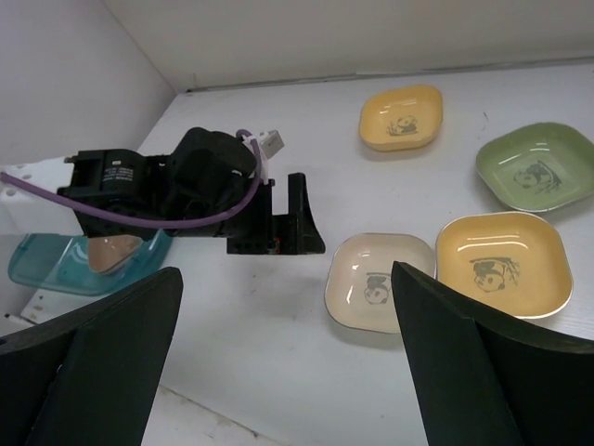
> In the direction the gripper is pointing, how far off is the cream plate at 359,302?
0.167 metres.
> In the direction the gripper is pointing, how far off is the yellow-orange plate at 504,259?
0.188 metres.
> How far does the yellow-orange plate at 504,259 sit to either side of the jaws?
0.274 metres right.
> What is the lateral distance, with direction, from the gripper tips to the cream plate at 359,302?
0.092 metres right.
